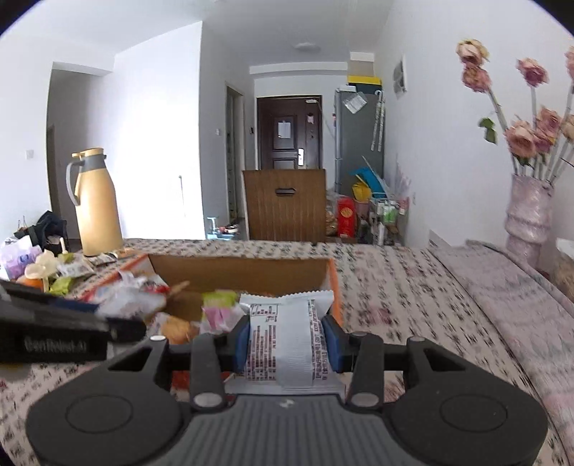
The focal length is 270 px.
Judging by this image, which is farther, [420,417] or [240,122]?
[240,122]

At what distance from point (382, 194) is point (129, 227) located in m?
3.03

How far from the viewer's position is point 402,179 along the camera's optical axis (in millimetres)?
2015

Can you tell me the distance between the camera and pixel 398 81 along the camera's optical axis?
5.763 ft

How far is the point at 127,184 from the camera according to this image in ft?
9.19

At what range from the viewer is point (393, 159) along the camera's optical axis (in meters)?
2.33

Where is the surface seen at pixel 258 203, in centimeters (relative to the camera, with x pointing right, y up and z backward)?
(-13.5, 25.1, -119.1)

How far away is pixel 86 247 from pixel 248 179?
76.3cm

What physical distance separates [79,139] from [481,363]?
4391 millimetres

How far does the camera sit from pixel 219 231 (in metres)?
2.98

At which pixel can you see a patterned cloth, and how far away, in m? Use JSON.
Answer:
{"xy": [413, 287], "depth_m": 0.454}

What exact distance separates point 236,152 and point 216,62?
59.02 inches

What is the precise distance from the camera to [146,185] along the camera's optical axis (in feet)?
9.09

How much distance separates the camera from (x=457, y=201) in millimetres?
1071

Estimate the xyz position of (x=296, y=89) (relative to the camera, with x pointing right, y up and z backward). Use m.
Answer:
(0.145, 2.976, -4.015)

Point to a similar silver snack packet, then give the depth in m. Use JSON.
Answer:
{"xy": [291, 319], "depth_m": 0.133}

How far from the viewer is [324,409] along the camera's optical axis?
5.3cm

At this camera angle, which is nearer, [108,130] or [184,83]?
[184,83]

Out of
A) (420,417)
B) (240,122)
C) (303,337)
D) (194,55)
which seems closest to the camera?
(420,417)
